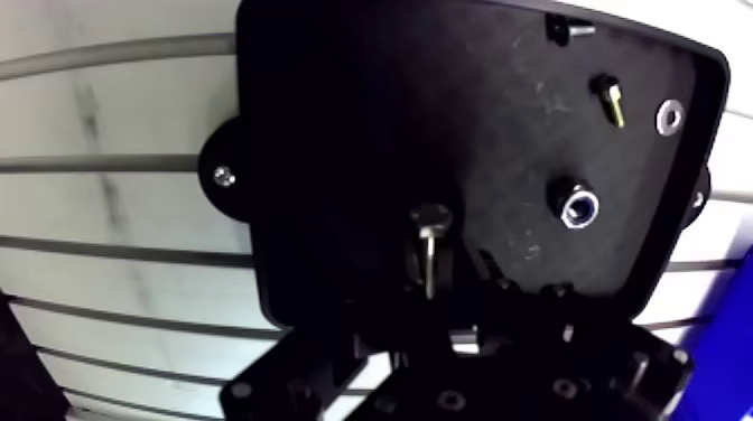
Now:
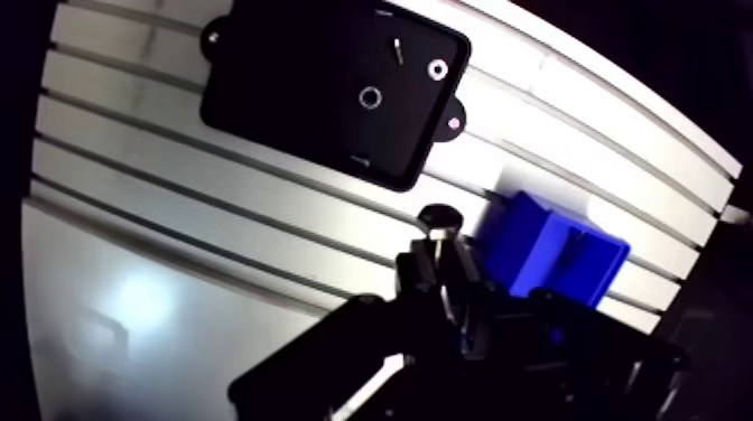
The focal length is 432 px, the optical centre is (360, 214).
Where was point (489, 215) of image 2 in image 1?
[716, 286]
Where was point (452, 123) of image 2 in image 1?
[696, 202]
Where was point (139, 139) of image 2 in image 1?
[179, 343]
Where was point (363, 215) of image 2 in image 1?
hidden
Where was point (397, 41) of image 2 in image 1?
[614, 90]
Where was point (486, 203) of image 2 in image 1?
[716, 273]
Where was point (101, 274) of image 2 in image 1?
out of view
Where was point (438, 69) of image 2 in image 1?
[672, 118]
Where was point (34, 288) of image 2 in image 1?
out of view
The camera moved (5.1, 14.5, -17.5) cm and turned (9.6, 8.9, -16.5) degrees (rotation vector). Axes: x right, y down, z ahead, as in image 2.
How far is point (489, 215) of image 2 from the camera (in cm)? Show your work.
Same point in image 1: (716, 286)
Lens distortion: too large to triangulate
Depth ≈ 40.3 cm
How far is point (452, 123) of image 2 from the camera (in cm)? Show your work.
Same point in image 1: (696, 202)
Lens distortion: too large to triangulate
Depth ≈ 36.0 cm
